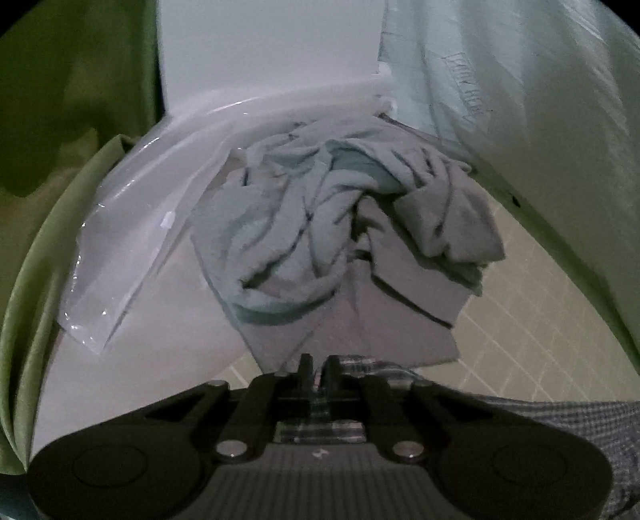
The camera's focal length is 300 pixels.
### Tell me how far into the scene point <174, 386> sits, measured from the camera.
18.2 cm

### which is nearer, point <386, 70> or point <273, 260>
Point <273, 260>

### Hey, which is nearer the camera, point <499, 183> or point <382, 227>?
Point <382, 227>

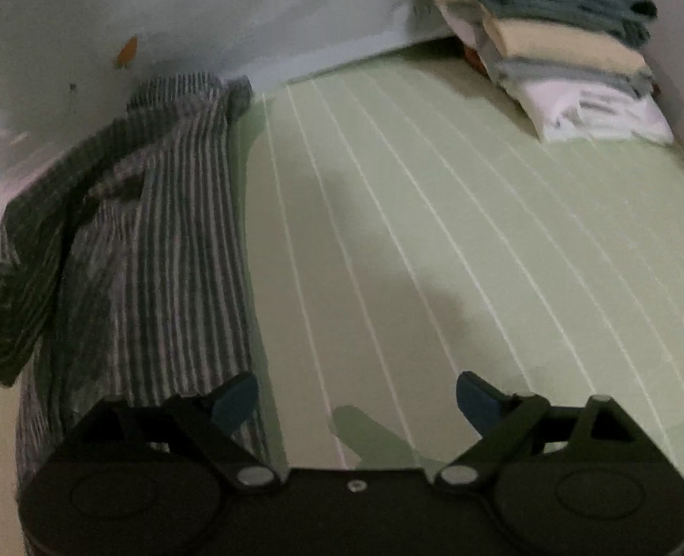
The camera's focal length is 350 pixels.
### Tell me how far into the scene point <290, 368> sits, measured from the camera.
18.9 cm

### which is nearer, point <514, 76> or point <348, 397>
Point <348, 397>

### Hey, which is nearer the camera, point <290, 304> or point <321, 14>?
Point <290, 304>

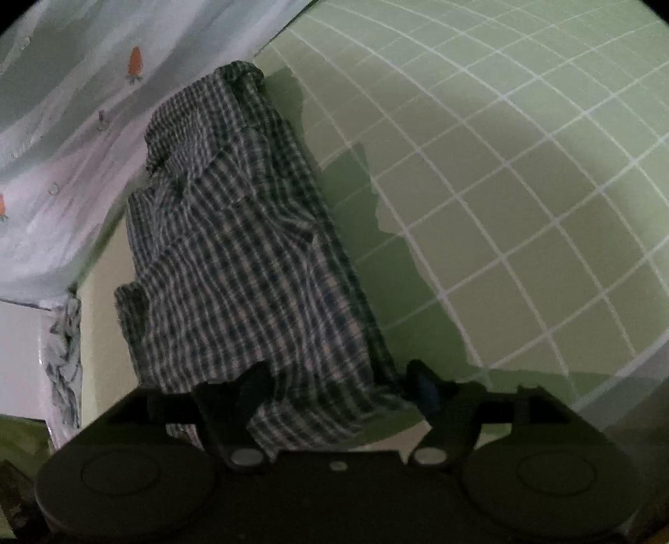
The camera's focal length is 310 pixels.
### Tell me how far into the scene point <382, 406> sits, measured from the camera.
11.6 cm

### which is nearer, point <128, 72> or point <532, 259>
Point <532, 259>

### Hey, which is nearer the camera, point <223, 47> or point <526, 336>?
Point <526, 336>

